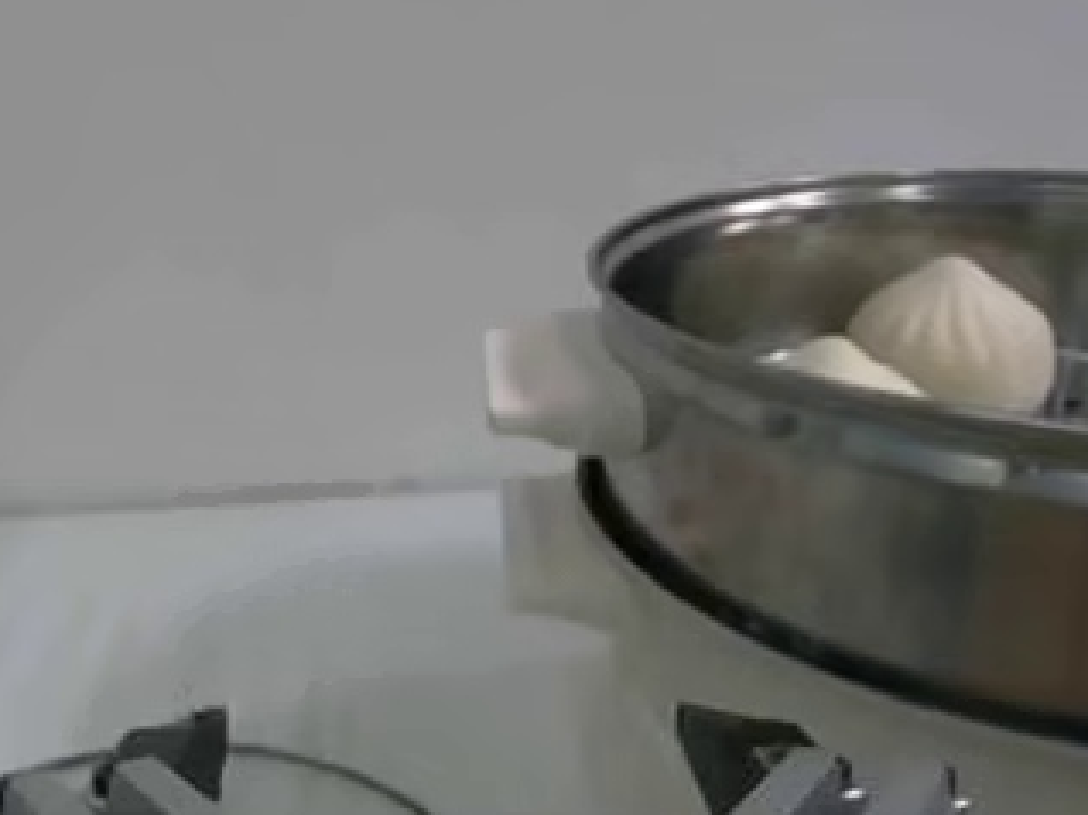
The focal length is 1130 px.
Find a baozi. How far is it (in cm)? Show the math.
Location: (946, 323)
Opposite edges: (888, 284), (1045, 395)
Size in pixels = √((1045 - 888)² + (395 - 284)²) = 192 px
Real size ≈ 6.9 cm
Depth = focal length · real size / size in pixels = 1130 · 6.9 / 192 = 40.6 cm
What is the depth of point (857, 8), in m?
0.612
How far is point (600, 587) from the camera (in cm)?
34.2
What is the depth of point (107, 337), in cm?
68.1
